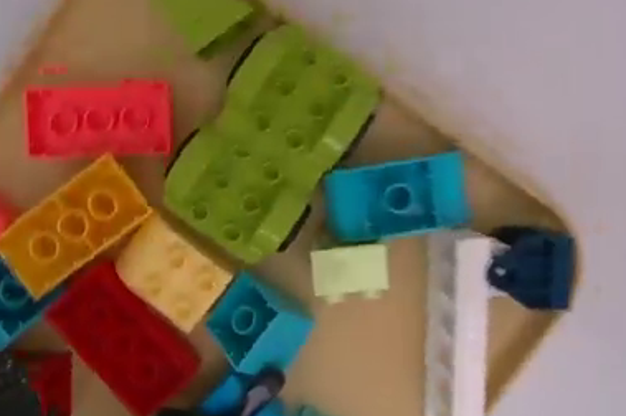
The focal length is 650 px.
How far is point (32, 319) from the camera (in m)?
0.279
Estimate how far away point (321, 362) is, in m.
0.306
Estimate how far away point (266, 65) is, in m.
0.272
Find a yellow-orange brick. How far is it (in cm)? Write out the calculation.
Position in the image: (161, 268)
Edges: (131, 241), (211, 305)
Apparent span = √((211 - 131)² + (305 - 241)²) = 102 px
Real span ≈ 4.6 cm
Distance = focal length × real span / apparent span = 650 × 4.6 / 102 = 29.3 cm
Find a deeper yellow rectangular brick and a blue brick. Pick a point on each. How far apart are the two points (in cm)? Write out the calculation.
Deeper yellow rectangular brick: at (98, 207), depth ≈ 28.2 cm
Blue brick: at (410, 195), depth ≈ 28.3 cm
Offset across the image ≈ 13.7 cm
Depth offset = 28.3 - 28.2 = 0.1 cm
Straight-line distance = √(offset across the image² + depth offset²) = √(13.7² + 0.1²) = 13.7 cm
